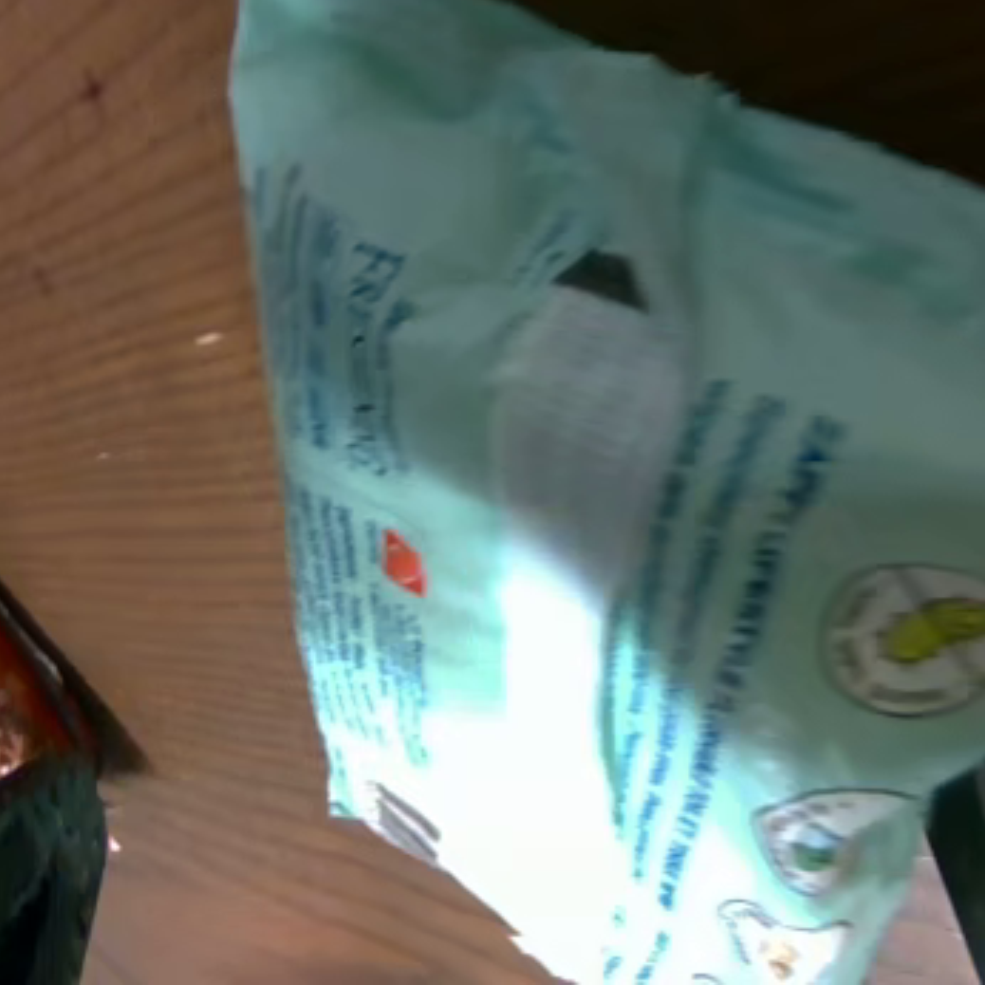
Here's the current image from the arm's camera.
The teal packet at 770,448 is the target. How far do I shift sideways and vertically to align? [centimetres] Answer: 1.6 to the right, 5.0 up
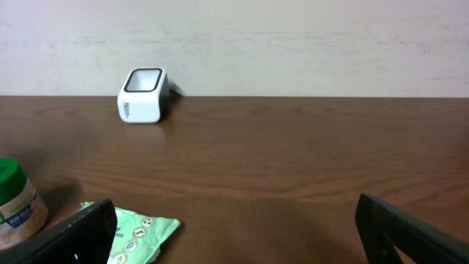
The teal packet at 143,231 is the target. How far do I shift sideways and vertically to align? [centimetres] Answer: 9.5 to the left, 13.0 down
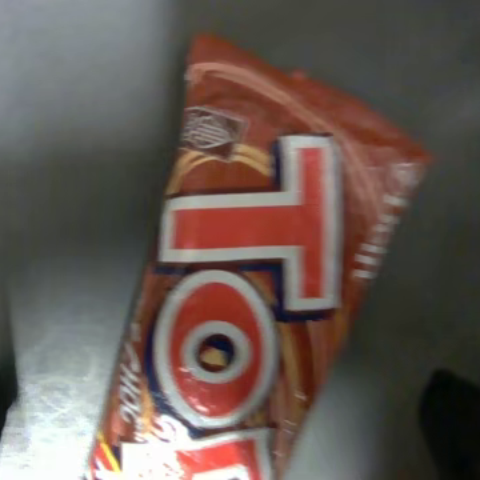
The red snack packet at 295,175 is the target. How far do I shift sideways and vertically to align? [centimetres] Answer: 1.7 to the right, 4.8 up
